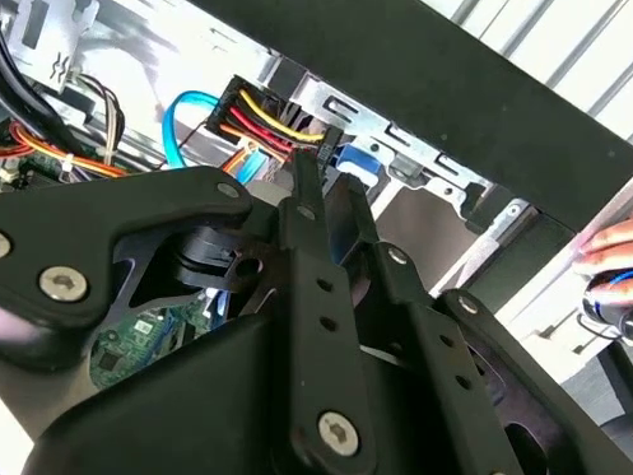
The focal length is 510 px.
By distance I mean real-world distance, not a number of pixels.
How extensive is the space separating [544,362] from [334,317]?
45.6 centimetres

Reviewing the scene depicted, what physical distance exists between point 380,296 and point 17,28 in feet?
0.83

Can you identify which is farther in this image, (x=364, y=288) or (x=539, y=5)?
(x=539, y=5)

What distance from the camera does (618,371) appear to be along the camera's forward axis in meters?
0.87

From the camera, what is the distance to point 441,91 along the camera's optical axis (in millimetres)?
167

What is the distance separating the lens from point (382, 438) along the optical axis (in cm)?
7.7

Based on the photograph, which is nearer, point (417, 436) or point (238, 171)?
point (417, 436)

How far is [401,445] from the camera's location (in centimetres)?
7.8

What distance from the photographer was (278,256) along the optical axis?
0.10 metres

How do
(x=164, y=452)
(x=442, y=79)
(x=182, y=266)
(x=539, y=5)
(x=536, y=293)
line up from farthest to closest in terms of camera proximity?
(x=536, y=293) → (x=539, y=5) → (x=442, y=79) → (x=182, y=266) → (x=164, y=452)

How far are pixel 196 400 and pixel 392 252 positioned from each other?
2.85 inches

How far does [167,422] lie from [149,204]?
4.4 cm

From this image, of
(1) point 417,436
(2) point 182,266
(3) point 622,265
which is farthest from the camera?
(3) point 622,265

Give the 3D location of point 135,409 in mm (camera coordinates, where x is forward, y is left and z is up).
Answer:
(62, 22, -21)

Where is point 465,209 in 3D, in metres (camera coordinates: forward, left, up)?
(0.204, -0.059, 0.011)

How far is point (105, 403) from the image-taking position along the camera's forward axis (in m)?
0.06

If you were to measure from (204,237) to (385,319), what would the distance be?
0.138ft

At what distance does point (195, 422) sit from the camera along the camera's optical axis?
6.4 centimetres

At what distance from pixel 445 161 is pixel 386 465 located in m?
0.13

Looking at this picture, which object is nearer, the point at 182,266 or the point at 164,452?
the point at 164,452

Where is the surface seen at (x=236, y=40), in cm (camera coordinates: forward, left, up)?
(15.9, 2.6, 6.4)

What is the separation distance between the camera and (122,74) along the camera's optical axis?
1.069 feet

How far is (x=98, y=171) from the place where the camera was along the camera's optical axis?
255 millimetres
